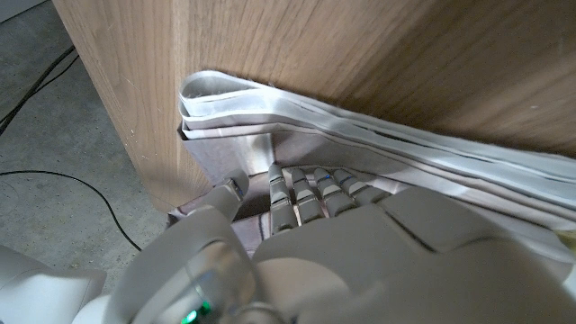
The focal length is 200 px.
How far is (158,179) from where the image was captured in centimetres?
43.8

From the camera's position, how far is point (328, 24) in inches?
4.09

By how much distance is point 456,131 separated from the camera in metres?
0.117

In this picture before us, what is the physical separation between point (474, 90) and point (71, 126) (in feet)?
3.451

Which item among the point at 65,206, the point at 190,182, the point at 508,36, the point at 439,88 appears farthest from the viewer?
the point at 65,206

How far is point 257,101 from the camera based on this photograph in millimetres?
144

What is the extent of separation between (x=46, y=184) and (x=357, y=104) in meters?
0.983

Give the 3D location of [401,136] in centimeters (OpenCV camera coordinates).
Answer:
(7.3, -1.8, 12.4)

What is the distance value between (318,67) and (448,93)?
70 mm

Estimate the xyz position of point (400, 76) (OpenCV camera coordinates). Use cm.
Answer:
(6.3, -4.5, 10.7)

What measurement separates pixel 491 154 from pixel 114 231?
3.134 ft

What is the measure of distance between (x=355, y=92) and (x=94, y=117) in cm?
98.0

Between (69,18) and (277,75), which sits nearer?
(277,75)

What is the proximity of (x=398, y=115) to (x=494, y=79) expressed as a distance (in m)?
0.042

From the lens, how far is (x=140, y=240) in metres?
0.739

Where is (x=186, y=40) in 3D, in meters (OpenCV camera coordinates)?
(-0.069, -0.084, 0.143)

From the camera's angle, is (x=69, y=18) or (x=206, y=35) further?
(x=69, y=18)

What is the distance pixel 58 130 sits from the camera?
0.697 m

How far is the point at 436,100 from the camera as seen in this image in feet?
0.358

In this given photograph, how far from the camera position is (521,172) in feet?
0.358

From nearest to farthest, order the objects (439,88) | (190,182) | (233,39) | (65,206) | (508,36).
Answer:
(508,36), (439,88), (233,39), (190,182), (65,206)

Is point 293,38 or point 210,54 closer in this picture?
point 293,38

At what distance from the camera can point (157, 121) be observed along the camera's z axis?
0.249m
